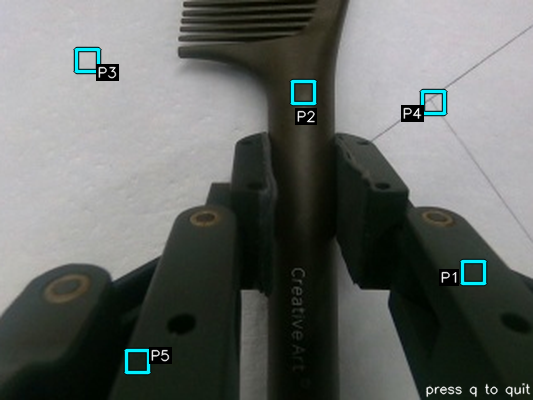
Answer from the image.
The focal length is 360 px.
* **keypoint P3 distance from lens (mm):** 110
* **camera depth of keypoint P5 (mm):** 48
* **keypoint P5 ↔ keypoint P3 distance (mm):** 95
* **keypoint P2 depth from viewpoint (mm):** 90
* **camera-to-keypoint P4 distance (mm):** 110
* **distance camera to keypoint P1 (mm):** 61
